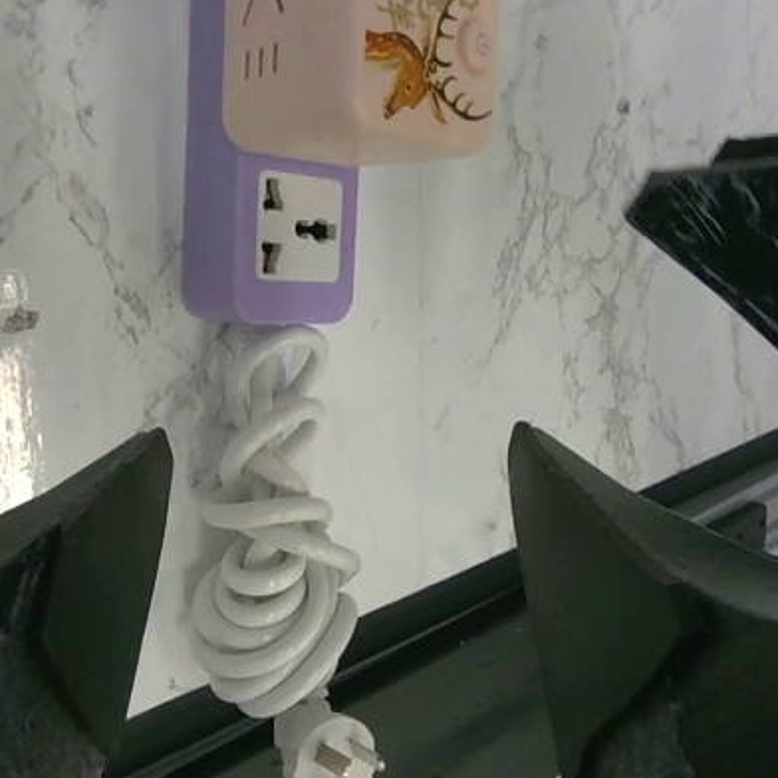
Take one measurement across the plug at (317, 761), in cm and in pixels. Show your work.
Actual size ≈ 3.1 cm
Edge pixels: (282, 768), (373, 751)
Apparent size = √((373 − 282)² + (768 − 751)²) = 93 px
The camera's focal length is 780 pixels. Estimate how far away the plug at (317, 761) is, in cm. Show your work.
Distance = focal length × actual size / apparent size = 780 × 3.1 / 93 = 26.0 cm
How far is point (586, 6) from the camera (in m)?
0.390
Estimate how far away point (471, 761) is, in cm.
38.8
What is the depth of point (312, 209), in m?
0.252
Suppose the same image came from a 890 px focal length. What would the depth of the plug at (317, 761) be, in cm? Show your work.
Distance = focal length × actual size / apparent size = 890 × 3.1 / 93 = 29.7 cm
